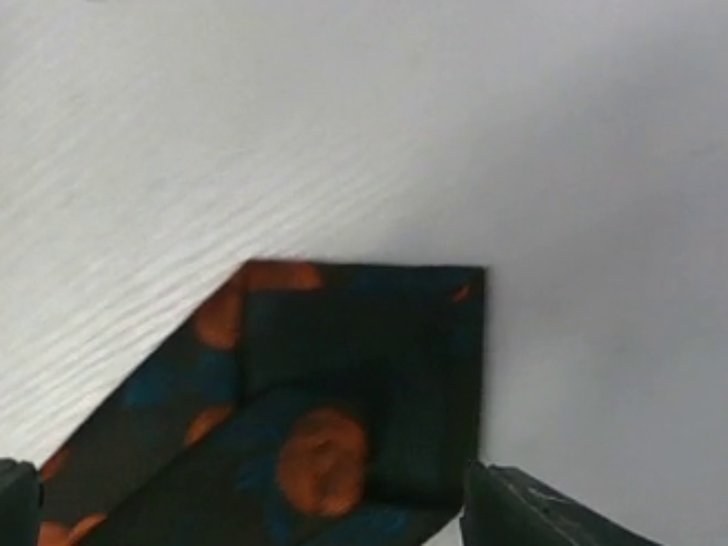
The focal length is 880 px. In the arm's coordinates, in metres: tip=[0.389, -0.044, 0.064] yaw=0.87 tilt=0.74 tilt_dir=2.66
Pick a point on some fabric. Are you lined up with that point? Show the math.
Fabric: pixel (287, 447)
Where the gripper would land if lowered vertically: (283, 377)
Offset right in the image ≈ 0.002 m
Offset up in the image ≈ -0.016 m
Image right, in the arm's axes = (cos(yaw), sin(yaw)) = (cos(0.87), sin(0.87)) = (0.645, 0.764)
Image up, in the arm's axes = (-sin(yaw), cos(yaw)) = (-0.764, 0.645)
Move = offset right × image right + offset up × image up = 0.002 × (0.645, 0.764) + (-0.016) × (-0.764, 0.645) = (0.014, -0.009) m
New position = tip + move = (0.389, -0.044) + (0.014, -0.009) = (0.403, -0.053) m
Length of the move = √(0.014² + (-0.009)²) = 0.017 m
Lined up (within 0.02 m)? 0.017 < 0.02, so yes
